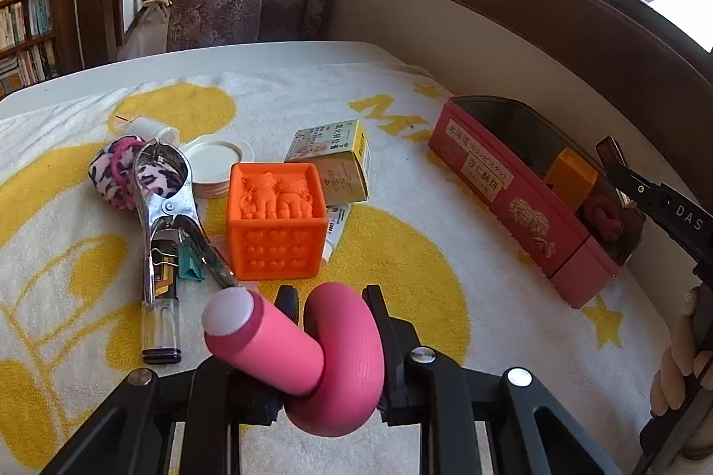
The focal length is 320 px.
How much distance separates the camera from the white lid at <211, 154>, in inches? I'd say 10 in.
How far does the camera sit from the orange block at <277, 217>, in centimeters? That's 16 cm.
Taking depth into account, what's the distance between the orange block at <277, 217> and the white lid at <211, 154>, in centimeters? About 11 cm apart.
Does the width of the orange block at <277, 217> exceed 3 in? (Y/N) N
